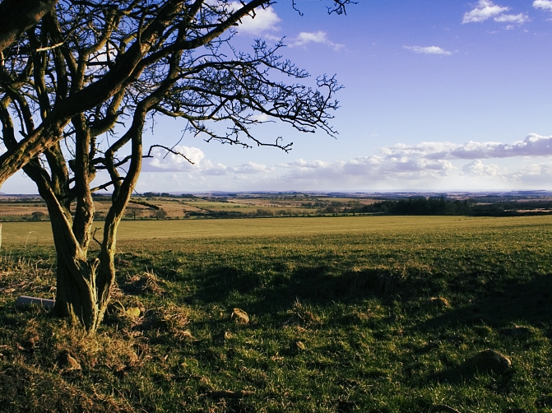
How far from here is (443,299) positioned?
10.2 metres

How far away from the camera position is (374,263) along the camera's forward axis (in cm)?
1278

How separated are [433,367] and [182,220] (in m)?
57.1

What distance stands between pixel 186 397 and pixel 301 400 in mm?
1424

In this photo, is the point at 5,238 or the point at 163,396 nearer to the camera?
the point at 163,396

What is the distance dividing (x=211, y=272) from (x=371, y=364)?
259 inches

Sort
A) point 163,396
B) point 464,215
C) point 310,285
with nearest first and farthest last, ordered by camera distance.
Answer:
1. point 163,396
2. point 310,285
3. point 464,215

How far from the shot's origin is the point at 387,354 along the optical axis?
25.4 ft

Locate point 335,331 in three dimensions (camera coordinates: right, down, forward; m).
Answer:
(1.10, 2.33, 8.94)

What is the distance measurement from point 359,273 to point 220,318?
390 cm

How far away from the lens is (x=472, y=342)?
323 inches

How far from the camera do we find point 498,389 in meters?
6.19

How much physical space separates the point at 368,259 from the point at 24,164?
31.3 feet

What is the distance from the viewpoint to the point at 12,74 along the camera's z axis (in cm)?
811

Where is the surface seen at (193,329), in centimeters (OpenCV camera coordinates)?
(-154, 230, 893)

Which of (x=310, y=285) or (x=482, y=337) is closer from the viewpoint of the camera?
(x=482, y=337)

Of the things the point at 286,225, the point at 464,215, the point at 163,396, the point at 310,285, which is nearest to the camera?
the point at 163,396

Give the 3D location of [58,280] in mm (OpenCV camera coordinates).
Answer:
(-3480, 1193, 7606)

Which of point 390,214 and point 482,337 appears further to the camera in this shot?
point 390,214

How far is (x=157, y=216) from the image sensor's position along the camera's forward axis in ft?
206

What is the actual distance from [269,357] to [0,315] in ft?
14.5

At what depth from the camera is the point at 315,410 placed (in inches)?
218

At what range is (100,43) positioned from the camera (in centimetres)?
847
